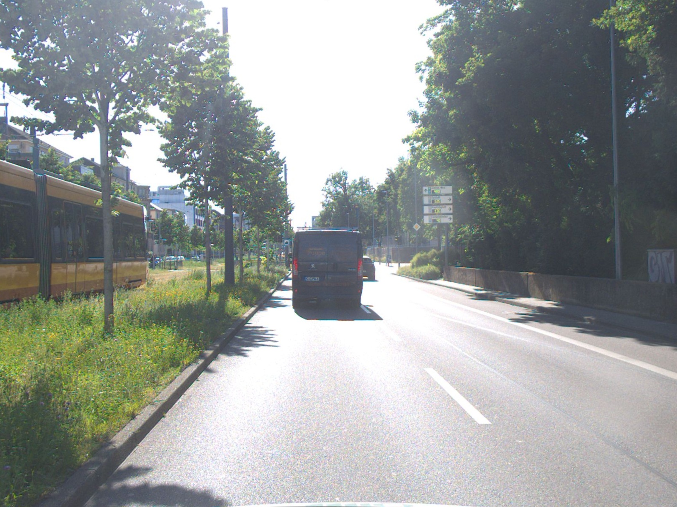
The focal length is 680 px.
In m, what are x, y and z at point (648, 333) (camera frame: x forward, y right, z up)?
(13.56, 6.08, -1.51)

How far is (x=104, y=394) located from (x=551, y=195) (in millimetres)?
24590

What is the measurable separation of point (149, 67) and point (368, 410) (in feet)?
19.1

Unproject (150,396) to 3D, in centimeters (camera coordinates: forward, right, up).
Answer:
(674, -186, -135)

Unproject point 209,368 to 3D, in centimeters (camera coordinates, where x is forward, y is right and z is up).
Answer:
(899, -170, -145)

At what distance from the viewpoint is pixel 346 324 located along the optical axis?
49.4 feet

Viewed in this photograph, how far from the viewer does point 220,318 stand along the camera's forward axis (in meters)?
13.8

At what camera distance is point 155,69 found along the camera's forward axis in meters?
10.1

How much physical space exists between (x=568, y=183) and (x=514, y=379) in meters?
18.7

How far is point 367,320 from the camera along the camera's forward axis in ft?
52.4

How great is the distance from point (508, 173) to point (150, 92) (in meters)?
16.4

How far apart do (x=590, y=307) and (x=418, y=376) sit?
11.1 m

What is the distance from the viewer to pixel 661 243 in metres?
18.9

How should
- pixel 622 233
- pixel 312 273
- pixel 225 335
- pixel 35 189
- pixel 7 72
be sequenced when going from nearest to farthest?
pixel 7 72 → pixel 225 335 → pixel 35 189 → pixel 312 273 → pixel 622 233

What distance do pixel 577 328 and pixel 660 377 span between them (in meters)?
5.67

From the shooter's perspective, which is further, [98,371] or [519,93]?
[519,93]

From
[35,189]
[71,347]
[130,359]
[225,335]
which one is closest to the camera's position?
[130,359]

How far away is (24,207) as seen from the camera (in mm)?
14794

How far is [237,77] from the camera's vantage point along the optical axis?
1019 centimetres

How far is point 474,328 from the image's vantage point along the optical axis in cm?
1428

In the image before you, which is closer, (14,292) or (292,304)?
(14,292)

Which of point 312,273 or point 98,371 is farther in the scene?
point 312,273

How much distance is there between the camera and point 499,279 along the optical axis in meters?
27.6
